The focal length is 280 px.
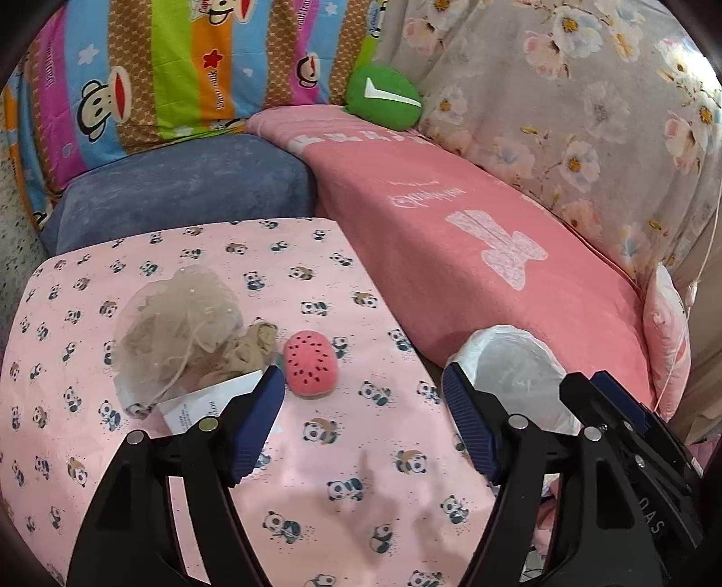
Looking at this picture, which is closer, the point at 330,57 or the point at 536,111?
the point at 536,111

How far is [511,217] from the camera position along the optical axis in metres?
0.68

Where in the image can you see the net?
[176,324]

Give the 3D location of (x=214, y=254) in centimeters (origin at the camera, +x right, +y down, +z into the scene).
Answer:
(-22.8, -5.9, 38.4)

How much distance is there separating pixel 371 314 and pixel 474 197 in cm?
52.3

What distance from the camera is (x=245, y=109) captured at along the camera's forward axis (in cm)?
77.8

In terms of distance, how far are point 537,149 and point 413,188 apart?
0.60 meters

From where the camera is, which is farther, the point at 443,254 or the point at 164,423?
the point at 443,254

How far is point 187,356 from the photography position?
19.4cm

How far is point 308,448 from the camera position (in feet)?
0.79

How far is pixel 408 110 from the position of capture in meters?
1.02

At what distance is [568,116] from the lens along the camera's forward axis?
599 mm

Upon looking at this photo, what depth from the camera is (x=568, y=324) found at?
1.397 ft

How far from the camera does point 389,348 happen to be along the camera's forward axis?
0.35m

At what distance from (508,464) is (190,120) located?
1032 millimetres

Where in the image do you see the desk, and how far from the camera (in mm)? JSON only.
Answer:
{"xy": [316, 452], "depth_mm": 241}

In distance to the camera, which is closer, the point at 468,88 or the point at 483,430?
the point at 483,430

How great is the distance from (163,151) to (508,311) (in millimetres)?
1018

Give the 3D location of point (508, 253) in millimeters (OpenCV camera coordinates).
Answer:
(311, -83, 528)
